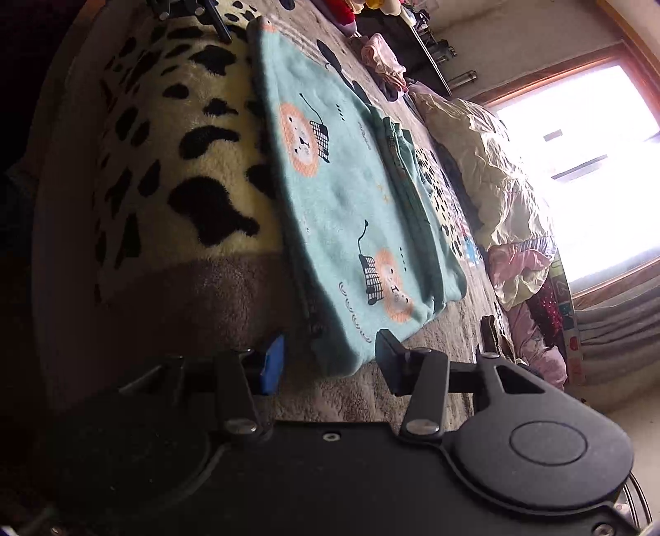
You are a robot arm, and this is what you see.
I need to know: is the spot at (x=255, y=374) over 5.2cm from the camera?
yes
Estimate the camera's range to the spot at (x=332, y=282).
around 16.6cm
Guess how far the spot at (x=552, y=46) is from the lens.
around 132.7cm
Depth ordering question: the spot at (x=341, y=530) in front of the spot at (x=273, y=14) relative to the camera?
yes
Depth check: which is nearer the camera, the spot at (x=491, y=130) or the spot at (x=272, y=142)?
the spot at (x=272, y=142)
